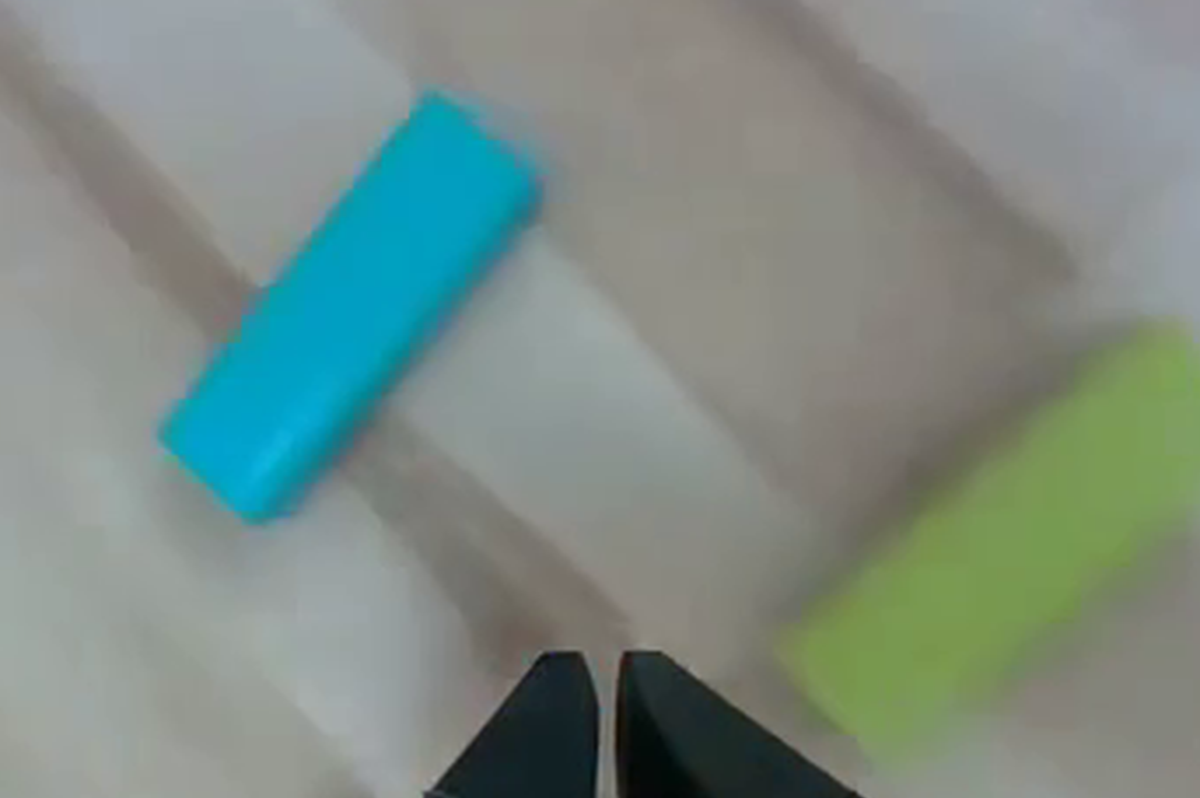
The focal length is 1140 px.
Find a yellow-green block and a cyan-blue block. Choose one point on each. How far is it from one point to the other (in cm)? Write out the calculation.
Yellow-green block: at (1100, 477), depth ~ 16.1 cm
Cyan-blue block: at (439, 204), depth ~ 17.9 cm
Offset in the image plane ~ 10.5 cm
Depth offset = 17.9 - 16.1 = 1.8 cm
Total distance = sqrt(offset in the image plane**2 + depth offset**2) = sqrt(10.5**2 + 1.8**2) = 10.7 cm
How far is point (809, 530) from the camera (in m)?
0.182
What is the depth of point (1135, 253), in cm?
17.2
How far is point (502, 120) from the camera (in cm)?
19.0
